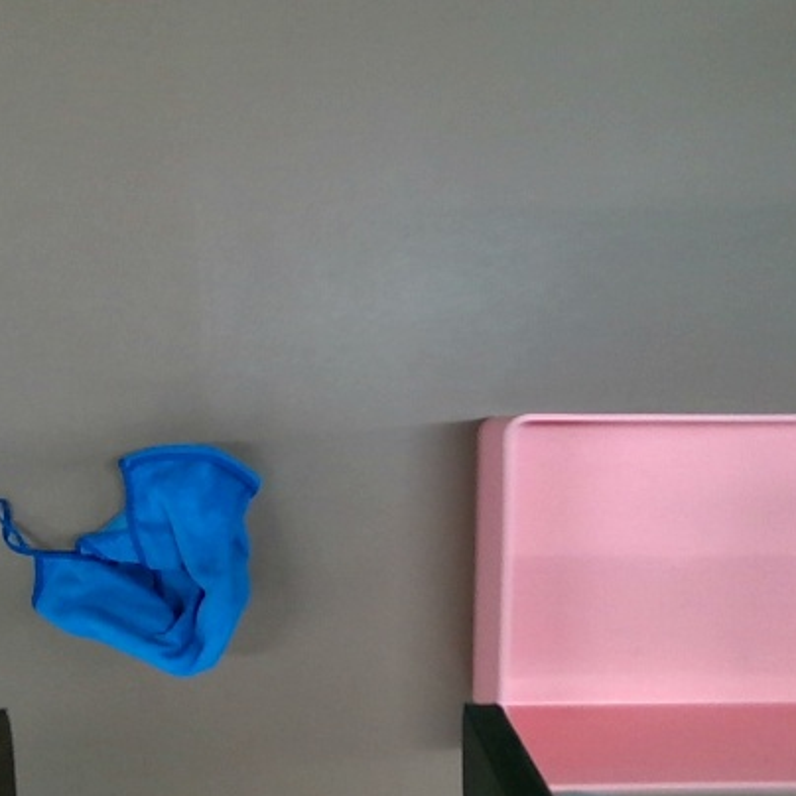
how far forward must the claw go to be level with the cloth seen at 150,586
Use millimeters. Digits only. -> 388
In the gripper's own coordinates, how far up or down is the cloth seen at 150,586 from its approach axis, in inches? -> down 3.6
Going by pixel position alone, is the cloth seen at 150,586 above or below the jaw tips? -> above
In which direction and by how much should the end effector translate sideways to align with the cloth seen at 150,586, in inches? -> left 3.4
